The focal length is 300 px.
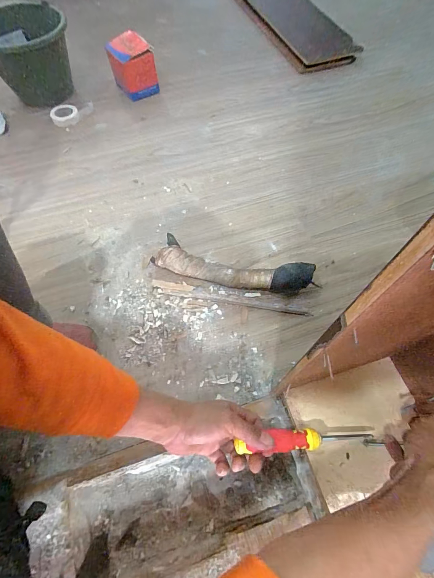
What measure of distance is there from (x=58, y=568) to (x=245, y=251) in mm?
572

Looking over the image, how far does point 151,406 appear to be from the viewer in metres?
0.345

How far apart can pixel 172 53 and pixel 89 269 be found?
3.392ft

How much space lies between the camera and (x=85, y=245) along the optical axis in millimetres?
640

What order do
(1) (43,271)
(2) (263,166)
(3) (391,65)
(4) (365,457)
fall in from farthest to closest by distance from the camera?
(3) (391,65) > (2) (263,166) > (1) (43,271) > (4) (365,457)

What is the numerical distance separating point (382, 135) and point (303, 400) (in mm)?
732

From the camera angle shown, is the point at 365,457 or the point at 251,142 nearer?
the point at 365,457

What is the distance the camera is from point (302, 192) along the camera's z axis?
70.9 cm

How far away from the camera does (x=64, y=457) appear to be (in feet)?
1.511

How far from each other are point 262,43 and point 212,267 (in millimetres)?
895

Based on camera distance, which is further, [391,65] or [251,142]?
[391,65]

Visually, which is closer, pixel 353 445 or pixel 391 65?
pixel 353 445

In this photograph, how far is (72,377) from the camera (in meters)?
0.286

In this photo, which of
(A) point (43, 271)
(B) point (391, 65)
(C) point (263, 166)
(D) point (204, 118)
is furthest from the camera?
(B) point (391, 65)

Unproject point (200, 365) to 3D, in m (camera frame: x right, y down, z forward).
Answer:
(-0.029, 0.133, 0.522)

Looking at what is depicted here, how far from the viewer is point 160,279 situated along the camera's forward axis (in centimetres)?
59.2

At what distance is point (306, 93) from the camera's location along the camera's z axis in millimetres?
870

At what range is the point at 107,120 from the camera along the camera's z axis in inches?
33.01

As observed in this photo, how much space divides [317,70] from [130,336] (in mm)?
964

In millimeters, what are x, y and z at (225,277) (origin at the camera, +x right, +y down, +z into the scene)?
(17, -22, 562)

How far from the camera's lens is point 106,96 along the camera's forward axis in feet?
2.841

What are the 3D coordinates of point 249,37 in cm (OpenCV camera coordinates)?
(11.3, -86.8, 103.5)

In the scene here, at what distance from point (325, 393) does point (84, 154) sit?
785 mm
